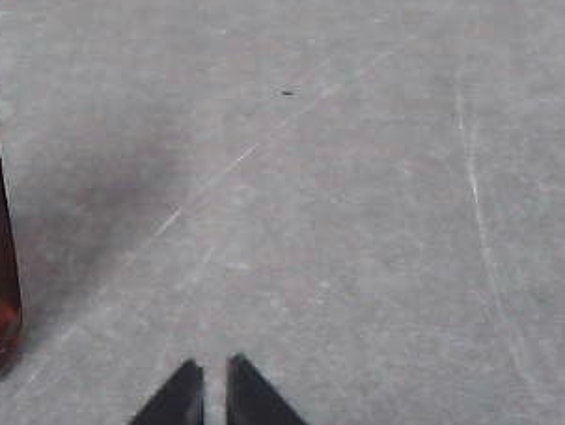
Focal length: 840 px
Question: I'd like the distance from the camera to point (215, 51).
A: 1.40 meters B: 0.82 meters C: 0.48 meters
Answer: C: 0.48 meters

Question: Taking point (457, 248) as the reference, how far behind it is point (151, 75) in depth?
A: 0.10 meters B: 0.05 meters
Answer: A: 0.10 meters

Question: What's the camera depth reading for point (204, 301)?
A: 0.31 meters B: 0.50 meters
Answer: A: 0.31 meters

Question: So which is further, point (179, 142) or point (183, 10)?
A: point (179, 142) B: point (183, 10)
Answer: B: point (183, 10)

